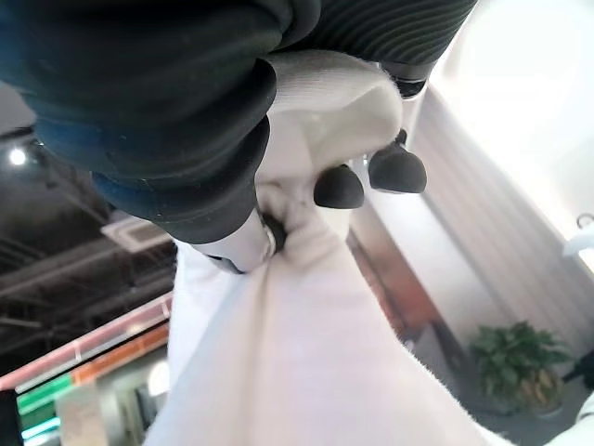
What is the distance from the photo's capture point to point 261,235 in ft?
0.352

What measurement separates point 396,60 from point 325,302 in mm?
81

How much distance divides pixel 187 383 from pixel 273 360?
0.026 m

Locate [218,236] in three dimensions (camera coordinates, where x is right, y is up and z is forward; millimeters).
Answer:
(-20, 0, 91)

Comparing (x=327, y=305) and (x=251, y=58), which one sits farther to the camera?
(x=327, y=305)

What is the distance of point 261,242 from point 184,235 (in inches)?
1.22

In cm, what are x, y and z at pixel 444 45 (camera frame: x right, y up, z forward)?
(4.4, 5.2, 8.0)

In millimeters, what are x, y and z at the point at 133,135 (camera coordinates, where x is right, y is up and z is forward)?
(-27, 19, 53)

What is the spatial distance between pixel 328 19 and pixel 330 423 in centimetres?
11.1

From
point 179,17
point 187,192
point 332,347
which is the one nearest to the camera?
point 179,17

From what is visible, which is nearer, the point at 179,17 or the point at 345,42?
the point at 179,17

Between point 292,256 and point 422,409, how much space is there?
64mm

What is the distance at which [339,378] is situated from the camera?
0.317 ft

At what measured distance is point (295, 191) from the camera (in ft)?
0.392

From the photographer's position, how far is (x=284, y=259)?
0.382 feet

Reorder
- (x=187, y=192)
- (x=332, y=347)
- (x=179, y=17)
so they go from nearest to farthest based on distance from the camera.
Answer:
(x=179, y=17)
(x=187, y=192)
(x=332, y=347)

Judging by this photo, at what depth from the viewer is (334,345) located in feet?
0.332

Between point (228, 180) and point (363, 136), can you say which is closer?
point (228, 180)

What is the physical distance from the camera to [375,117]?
105 mm

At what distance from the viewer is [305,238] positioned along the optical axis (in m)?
0.118

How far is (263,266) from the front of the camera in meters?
0.115

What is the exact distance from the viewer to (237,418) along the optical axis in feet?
0.263

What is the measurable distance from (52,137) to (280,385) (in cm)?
8.6
